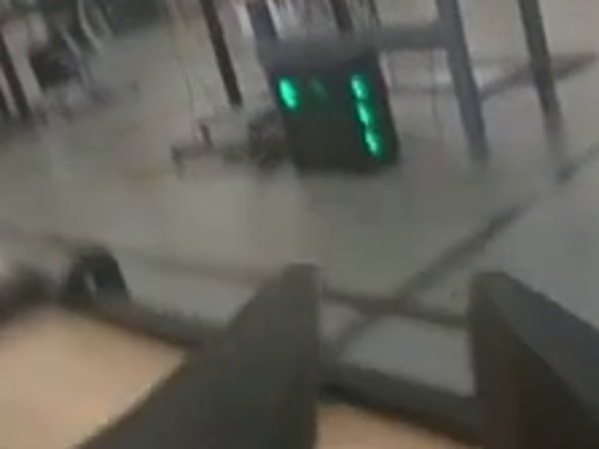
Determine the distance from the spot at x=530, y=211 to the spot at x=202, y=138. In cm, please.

Best guess: 211.9 centimeters.

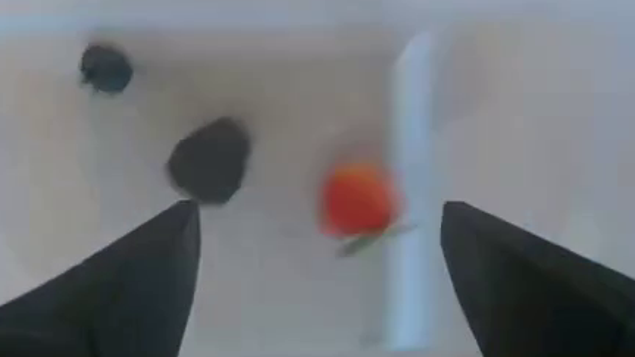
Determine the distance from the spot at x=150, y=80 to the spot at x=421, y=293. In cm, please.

Best guess: 12.5 centimeters.

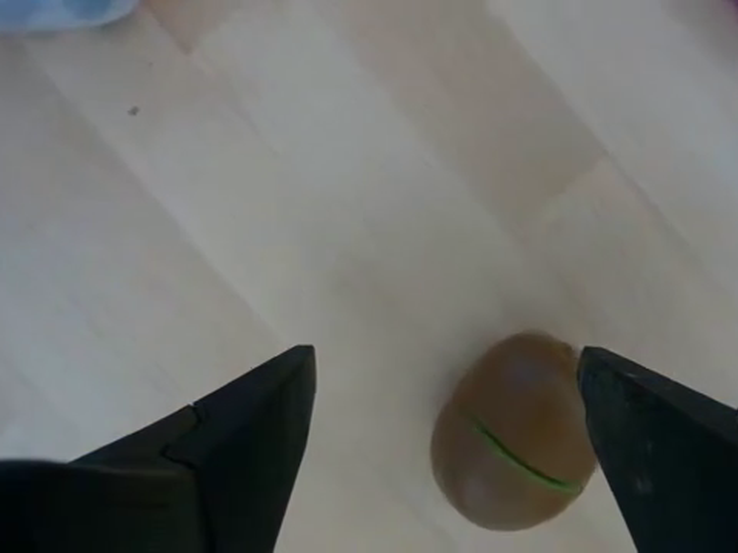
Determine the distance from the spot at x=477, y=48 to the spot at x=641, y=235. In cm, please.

Best guess: 9.7 centimeters.

